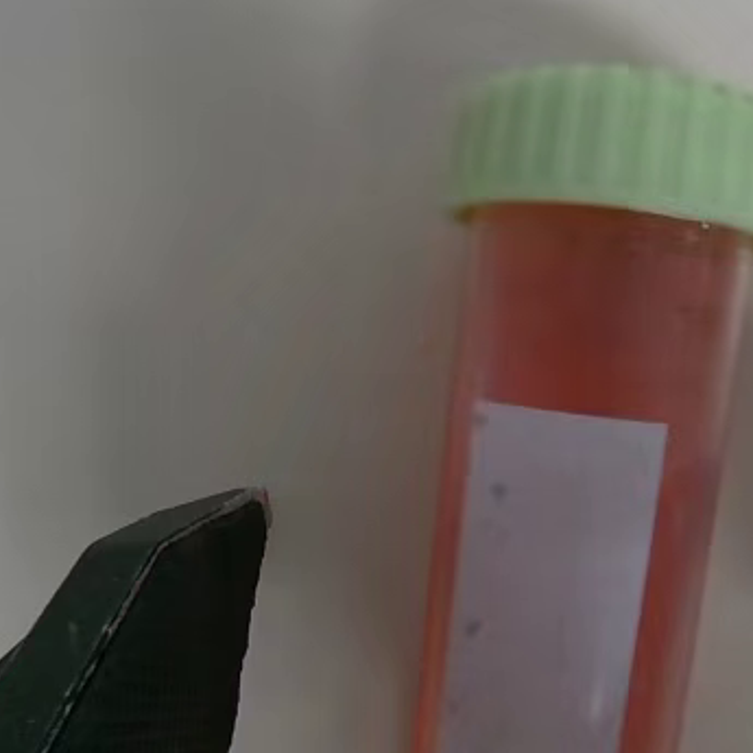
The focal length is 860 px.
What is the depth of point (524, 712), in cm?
8.8
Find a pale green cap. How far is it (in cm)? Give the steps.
Pixel: (616, 136)
Endpoints: (623, 205), (637, 69)
Size in the image = √((637 - 623)² + (205 - 69)²) = 137 px
Physical size ≈ 1.2 cm
Distance from the camera = focal length × physical size / size in the image = 860 × 1.2 / 137 = 7.5 cm
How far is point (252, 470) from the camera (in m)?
0.104
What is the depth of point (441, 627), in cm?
9.2
